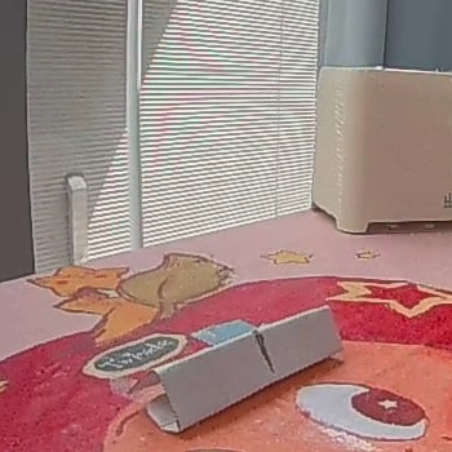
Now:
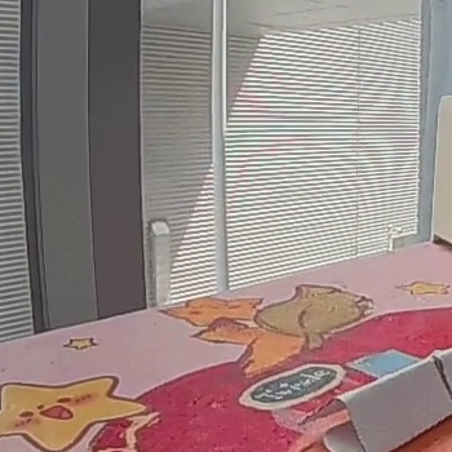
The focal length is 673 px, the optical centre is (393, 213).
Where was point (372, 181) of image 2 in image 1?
[285, 139]
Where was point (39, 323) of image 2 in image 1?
out of view
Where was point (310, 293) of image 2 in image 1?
[176, 262]
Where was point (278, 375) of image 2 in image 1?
[125, 344]
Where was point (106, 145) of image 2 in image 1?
out of view
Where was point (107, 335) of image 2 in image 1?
out of view
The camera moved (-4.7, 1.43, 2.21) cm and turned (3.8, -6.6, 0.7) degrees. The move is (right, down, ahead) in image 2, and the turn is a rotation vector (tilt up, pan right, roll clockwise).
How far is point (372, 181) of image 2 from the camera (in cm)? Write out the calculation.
In image 1: (285, 139)
Lens distortion: small
With the camera's turn undone = (285, 139) rotated by (-3.8, 6.6, -0.7) degrees = (363, 185)
Shift in x = 363 - 372 = -9 px, too small to triangulate
Depth ~ 130.3 cm
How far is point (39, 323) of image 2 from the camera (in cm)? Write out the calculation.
In image 1: out of view, so can't triangulate
Depth ~ 78.7 cm
